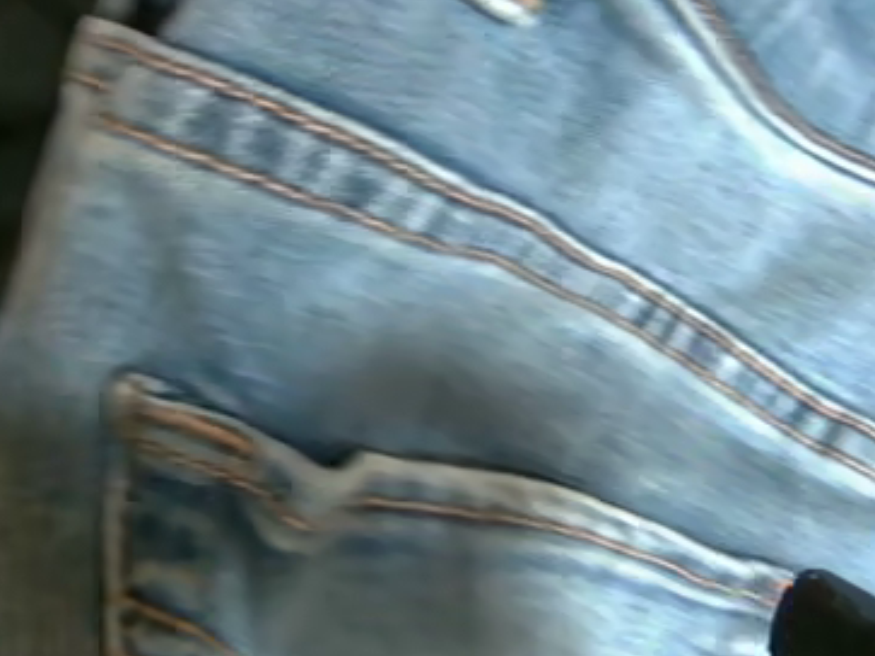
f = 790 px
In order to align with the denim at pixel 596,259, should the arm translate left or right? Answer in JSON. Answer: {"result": "right"}
